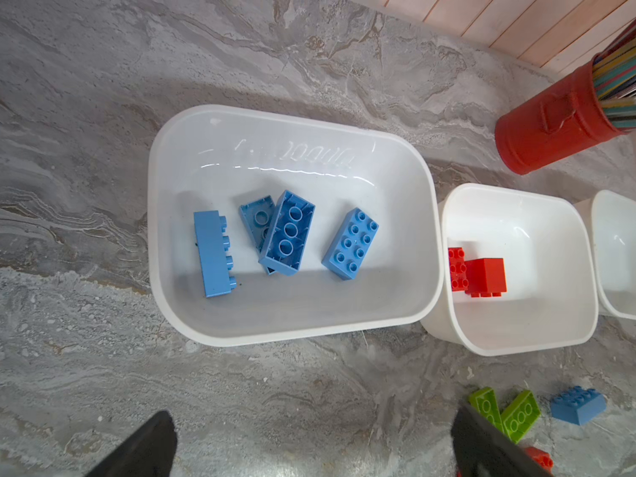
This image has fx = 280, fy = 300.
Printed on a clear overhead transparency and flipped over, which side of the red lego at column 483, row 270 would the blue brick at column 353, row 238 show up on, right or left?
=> Right.
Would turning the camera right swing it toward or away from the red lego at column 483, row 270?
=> Toward.
